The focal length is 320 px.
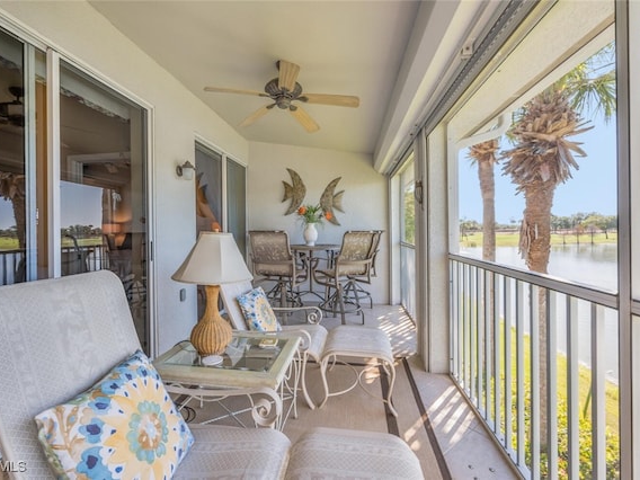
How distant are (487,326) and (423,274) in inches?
33.8

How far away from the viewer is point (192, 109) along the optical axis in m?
3.42

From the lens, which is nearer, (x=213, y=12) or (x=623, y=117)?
(x=623, y=117)

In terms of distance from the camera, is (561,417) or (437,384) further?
(437,384)

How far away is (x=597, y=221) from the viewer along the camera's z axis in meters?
1.30

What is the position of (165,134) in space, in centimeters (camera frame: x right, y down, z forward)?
(-146, -99, 292)

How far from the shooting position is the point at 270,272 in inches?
166

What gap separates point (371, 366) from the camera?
2912mm

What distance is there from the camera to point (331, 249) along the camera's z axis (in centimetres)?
465

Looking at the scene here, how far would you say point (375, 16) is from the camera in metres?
1.99

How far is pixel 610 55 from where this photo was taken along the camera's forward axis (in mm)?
1306

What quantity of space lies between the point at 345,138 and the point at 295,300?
2.59 metres

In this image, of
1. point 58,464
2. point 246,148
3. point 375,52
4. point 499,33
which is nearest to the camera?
point 58,464

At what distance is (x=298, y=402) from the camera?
2.30 metres

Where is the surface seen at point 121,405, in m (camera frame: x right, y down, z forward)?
(-0.63, 0.52, 0.97)

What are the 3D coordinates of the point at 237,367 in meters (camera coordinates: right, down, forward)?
(-0.40, 0.62, 1.53)

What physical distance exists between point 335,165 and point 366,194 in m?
0.73

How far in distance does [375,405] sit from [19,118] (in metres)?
2.77

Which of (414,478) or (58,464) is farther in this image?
(414,478)

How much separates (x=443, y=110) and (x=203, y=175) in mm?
2776

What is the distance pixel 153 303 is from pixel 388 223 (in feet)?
12.5

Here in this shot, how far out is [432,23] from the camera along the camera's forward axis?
5.35 feet

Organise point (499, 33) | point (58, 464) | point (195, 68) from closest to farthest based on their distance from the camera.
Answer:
point (58, 464) → point (499, 33) → point (195, 68)
